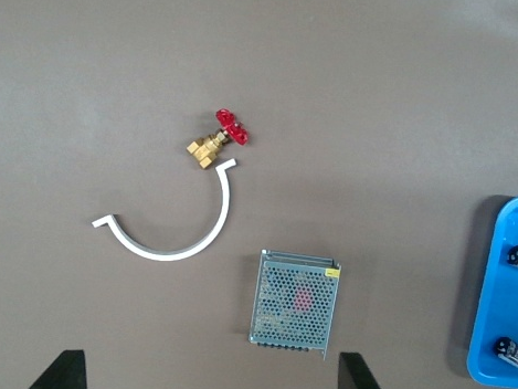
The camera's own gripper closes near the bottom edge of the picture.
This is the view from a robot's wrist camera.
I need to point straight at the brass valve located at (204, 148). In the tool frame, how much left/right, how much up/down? left by 3.3 cm; up by 11.0 cm
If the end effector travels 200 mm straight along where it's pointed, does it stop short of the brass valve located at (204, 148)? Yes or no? yes
